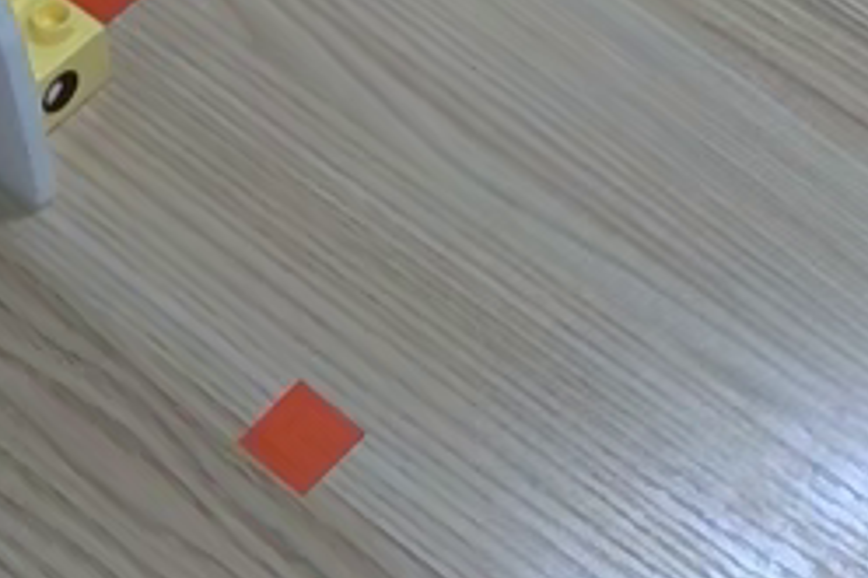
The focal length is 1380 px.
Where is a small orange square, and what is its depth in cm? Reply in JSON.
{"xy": [302, 436], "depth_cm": 29.9}
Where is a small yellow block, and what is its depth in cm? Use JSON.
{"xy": [68, 50], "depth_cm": 30.6}
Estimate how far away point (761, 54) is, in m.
0.362
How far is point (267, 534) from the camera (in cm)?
28.9
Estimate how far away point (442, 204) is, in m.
0.329
